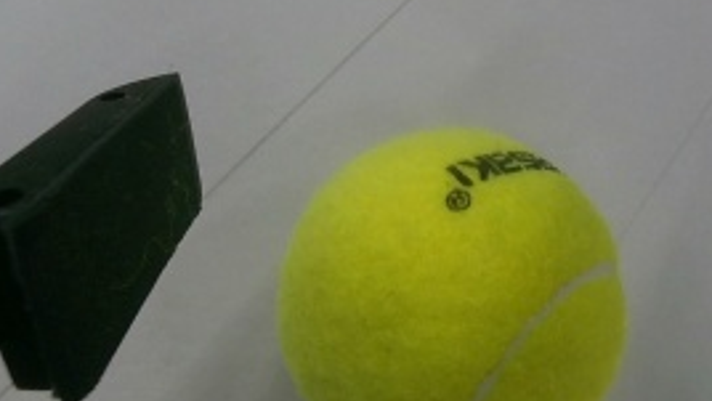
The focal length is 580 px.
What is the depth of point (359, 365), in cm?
8.6
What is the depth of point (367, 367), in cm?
8.6
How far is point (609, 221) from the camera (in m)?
0.161
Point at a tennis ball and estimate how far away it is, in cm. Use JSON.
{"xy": [452, 304], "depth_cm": 8.4}
